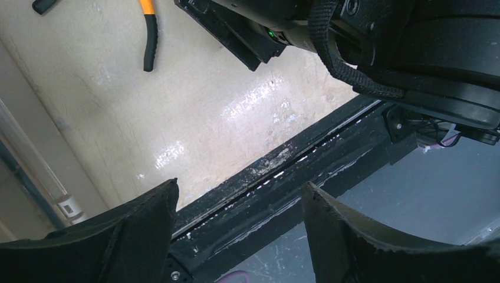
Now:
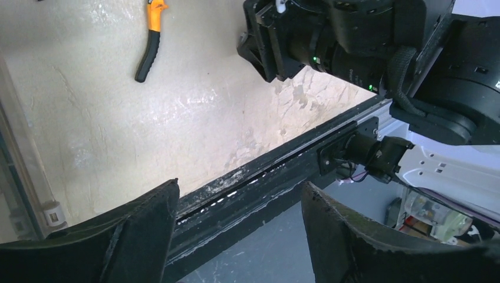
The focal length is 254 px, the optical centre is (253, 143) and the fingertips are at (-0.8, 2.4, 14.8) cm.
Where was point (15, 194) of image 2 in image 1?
[24, 192]
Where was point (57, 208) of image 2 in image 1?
[69, 200]
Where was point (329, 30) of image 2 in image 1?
out of view
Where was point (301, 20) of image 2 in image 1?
out of view
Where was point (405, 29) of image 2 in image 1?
out of view
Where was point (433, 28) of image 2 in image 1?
out of view
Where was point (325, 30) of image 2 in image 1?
out of view
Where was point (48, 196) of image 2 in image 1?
[59, 190]
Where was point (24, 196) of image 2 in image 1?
[35, 193]
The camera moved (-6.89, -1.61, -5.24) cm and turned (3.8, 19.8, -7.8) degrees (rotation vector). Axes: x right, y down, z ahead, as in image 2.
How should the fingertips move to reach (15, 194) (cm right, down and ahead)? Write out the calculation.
Match in image 1: (24, 192)
Lens distortion: small
Corrected for the turn = (24, 192) rotated by (-3.8, -19.8, 7.8) degrees = (-240, 185)
Shift in x = -240 - 15 = -255 px
Pixels from centre = -240 - 253 = -493 px
Depth = (focal length * move right - pixels from centre * move ahead) / shift = (254 * (-6.89) - (-493) * (-5.24)) / (-255) = (-1750.06 - 2583.32) / (-255) = -4333.38 / (-255) = 17.0 cm
Right of the camera ≈ -16.2 cm
Down from the camera ≈ 3.4 cm
Offset = (right, down, depth) - fingertips = (-16.2, 3.4, 17.0) - (-0.8, 2.4, 14.8) = (-15.4, 1.0, 2.2) cm
Between the fingers? no
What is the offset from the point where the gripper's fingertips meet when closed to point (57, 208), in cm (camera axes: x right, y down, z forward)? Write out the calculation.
Match in image 1: (69, 200)
Lens distortion: small
Corrected for the turn = (69, 200) rotated by (-3.8, -19.8, 7.8) degrees = (-138, 203)
Shift in x = -138 - 57 = -195 px
Pixels from centre = -138 - 253 = -391 px
Depth = (focal length * move right - pixels from centre * move ahead) / shift = (254 * (-6.89) - (-391) * (-5.24)) / (-195) = (-1750.06 - 2048.84) / (-195) = -3798.9 / (-195) = 19.5 cm
Right of the camera ≈ -15.3 cm
Down from the camera ≈ 5.0 cm
Offset = (right, down, depth) - fingertips = (-15.3, 5.0, 19.5) - (-0.8, 2.4, 14.8) = (-14.5, 2.6, 4.7) cm
Between the fingers? no
